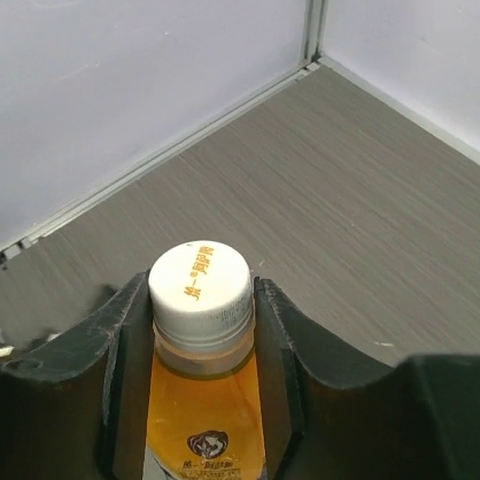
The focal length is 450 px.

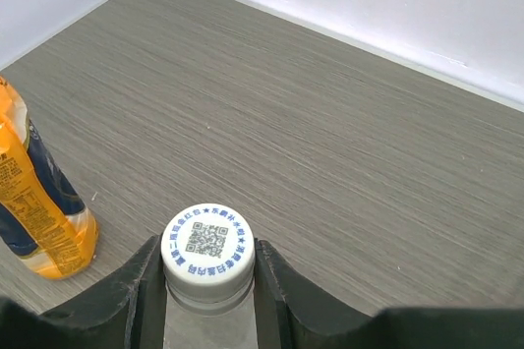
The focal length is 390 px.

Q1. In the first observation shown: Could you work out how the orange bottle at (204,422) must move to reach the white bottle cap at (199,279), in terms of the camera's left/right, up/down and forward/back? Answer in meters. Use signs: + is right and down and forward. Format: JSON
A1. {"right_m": -0.001, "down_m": -0.044, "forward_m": -0.013}

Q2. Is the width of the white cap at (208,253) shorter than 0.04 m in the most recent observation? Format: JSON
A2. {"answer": true}

